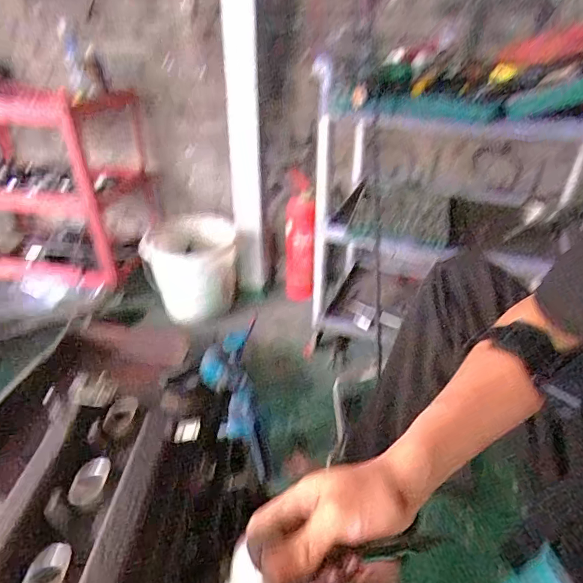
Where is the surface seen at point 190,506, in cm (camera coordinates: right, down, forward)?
(-10.6, 22.6, 45.9)

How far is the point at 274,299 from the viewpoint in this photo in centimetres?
211.4

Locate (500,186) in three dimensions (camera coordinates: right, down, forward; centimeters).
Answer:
(77.0, -38.9, 160.7)

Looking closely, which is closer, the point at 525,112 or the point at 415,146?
the point at 525,112

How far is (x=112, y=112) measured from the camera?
2.16 meters

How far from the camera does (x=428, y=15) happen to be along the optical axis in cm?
147.1

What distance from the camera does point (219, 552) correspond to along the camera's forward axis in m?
0.45

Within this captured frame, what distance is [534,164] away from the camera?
5.211 feet

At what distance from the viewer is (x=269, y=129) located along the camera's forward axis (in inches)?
73.17

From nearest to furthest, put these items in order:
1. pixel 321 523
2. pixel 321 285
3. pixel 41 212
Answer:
1. pixel 321 523
2. pixel 321 285
3. pixel 41 212

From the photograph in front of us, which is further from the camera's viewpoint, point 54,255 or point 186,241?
point 54,255

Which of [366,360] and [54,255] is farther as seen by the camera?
[54,255]

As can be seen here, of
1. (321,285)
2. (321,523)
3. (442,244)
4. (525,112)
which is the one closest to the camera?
(321,523)

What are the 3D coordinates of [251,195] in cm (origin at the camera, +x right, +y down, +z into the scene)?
(-16.9, -40.7, 184.0)

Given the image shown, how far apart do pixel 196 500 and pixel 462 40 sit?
1.49 meters

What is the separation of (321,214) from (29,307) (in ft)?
4.86

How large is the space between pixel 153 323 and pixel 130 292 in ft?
0.76

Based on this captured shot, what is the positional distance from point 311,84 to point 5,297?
5.417ft

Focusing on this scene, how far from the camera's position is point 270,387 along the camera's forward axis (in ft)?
4.55

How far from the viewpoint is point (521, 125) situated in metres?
1.08

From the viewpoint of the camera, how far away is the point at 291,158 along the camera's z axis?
1.98 metres

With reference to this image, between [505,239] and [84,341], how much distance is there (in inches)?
56.85

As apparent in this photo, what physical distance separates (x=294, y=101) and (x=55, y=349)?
4.532ft
